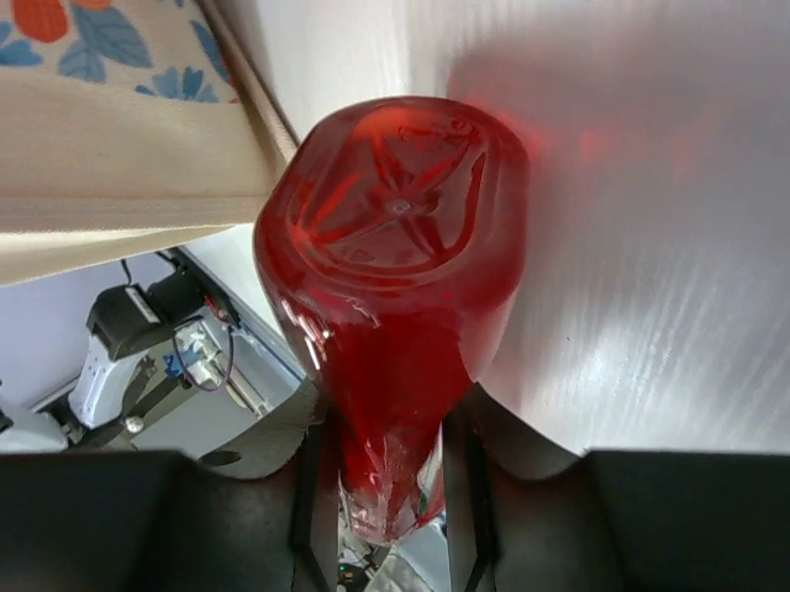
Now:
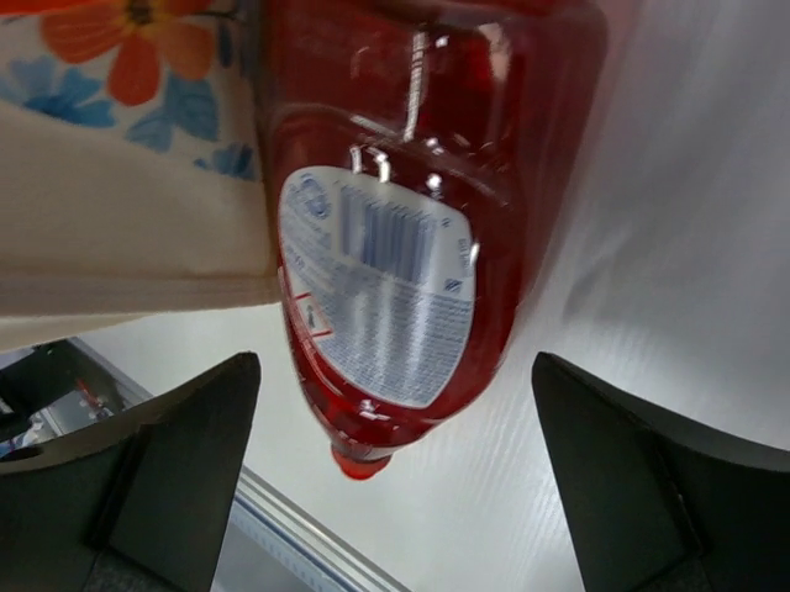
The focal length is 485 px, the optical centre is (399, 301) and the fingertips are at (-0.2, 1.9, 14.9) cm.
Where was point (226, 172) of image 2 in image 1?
[174, 96]
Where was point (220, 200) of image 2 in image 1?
[179, 124]
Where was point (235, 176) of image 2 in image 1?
[187, 100]
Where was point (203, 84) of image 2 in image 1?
[112, 12]
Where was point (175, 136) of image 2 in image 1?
[107, 66]
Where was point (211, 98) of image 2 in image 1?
[127, 24]
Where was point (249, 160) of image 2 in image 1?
[202, 83]
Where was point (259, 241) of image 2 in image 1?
[243, 161]
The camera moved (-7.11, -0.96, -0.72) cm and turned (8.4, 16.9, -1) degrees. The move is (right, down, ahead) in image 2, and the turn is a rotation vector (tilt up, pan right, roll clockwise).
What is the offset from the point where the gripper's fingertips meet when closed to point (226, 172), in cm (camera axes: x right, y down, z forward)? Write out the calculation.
In image 1: (174, 96)
Lens distortion: small
Corrected for the turn = (174, 96) rotated by (-8.4, -16.9, 1) degrees = (-10, 138)
Disparity in x = -10 - 226 = -236 px
Pixels from centre = -10 - 399 = -409 px
Depth = (focal length * move right - pixels from centre * move ahead) / disparity = (485 * (-7.11) - (-409) * (-0.72)) / (-236) = (-3448.35 - 294.48) / (-236) = -3742.83 / (-236) = 15.9 cm
Right of the camera = (x - centre x) * depth / focal length = (226 - 399) * 15.9 / 485 = -5.7 cm
Down from the camera = (y - centre y) * depth / focal length = (172 - 301) * 15.9 / 485 = -4.2 cm
From the fingertips = (right, down, depth) - fingertips = (-5.7, -4.2, 15.9) - (-0.2, 1.9, 14.9) = (-5.5, -6.1, 1.0) cm
Would the fingertips close on that exact spot? no
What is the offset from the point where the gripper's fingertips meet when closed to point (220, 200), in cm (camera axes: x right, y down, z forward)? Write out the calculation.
In image 1: (179, 124)
Lens distortion: small
Corrected for the turn = (179, 124) rotated by (-8.4, -16.9, 1) degrees = (-6, 169)
Disparity in x = -6 - 220 = -226 px
Pixels from centre = -6 - 399 = -405 px
Depth = (focal length * move right - pixels from centre * move ahead) / disparity = (485 * (-7.11) - (-405) * (-0.72)) / (-226) = (-3448.35 - 291.6) / (-226) = -3739.95 / (-226) = 16.5 cm
Right of the camera = (x - centre x) * depth / focal length = (220 - 399) * 16.5 / 485 = -6.1 cm
Down from the camera = (y - centre y) * depth / focal length = (200 - 301) * 16.5 / 485 = -3.4 cm
From the fingertips = (right, down, depth) - fingertips = (-6.1, -3.4, 16.5) - (-0.2, 1.9, 14.9) = (-5.9, -5.3, 1.6) cm
Would the fingertips close on that exact spot? no
